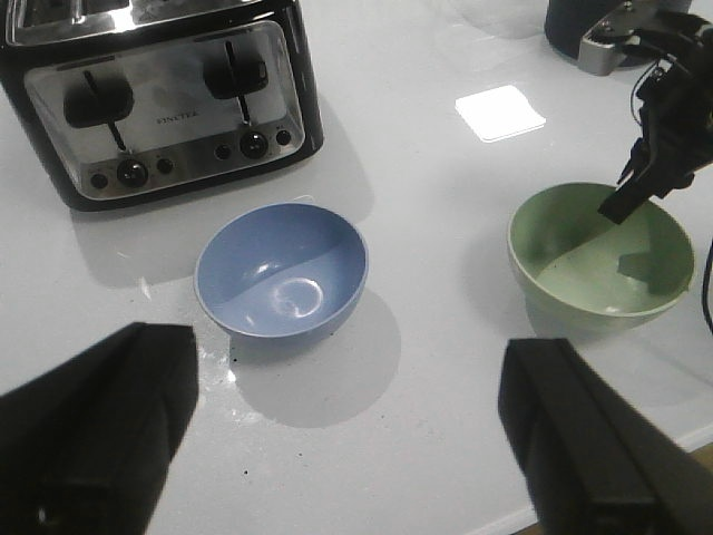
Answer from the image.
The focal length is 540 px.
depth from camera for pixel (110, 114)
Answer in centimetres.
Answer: 45.8
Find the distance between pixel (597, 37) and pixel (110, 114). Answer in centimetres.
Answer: 38.1
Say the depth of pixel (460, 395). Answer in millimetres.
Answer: 401
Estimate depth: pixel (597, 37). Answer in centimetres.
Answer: 38.1
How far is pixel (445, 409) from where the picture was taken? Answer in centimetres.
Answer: 39.5
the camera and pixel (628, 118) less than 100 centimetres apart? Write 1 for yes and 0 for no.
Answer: 1
